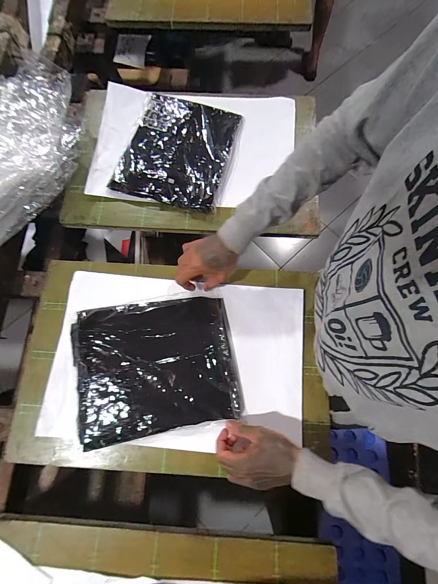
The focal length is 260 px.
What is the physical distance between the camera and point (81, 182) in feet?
1.969

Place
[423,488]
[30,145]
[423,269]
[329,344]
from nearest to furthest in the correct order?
[423,269] < [329,344] < [30,145] < [423,488]

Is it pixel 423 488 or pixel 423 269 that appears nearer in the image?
pixel 423 269

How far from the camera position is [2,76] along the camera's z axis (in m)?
0.619

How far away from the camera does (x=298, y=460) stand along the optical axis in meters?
0.376

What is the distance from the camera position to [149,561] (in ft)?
1.362

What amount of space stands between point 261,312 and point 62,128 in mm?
587

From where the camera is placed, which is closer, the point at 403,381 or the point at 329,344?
the point at 403,381

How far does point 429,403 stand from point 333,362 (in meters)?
0.141

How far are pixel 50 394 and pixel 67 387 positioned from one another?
0.031 meters

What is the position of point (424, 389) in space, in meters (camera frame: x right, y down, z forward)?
(0.195, 0.093, 0.241)

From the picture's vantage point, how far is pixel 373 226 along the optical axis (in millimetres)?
315

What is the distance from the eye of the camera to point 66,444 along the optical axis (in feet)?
1.506

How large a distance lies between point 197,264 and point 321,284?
21.2cm

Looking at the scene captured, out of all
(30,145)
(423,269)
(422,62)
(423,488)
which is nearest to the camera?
(423,269)

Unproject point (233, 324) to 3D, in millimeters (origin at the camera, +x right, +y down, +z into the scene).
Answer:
(29, 68, 518)

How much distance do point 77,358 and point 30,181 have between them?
0.373 m

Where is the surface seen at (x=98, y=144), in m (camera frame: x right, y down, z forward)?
(-0.288, -0.352, 0.634)

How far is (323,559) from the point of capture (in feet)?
1.335

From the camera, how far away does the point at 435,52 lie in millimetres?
239

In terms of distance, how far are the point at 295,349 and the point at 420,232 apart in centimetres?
33.2

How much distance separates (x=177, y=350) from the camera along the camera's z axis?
1.618 feet

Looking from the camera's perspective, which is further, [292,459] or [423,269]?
[292,459]
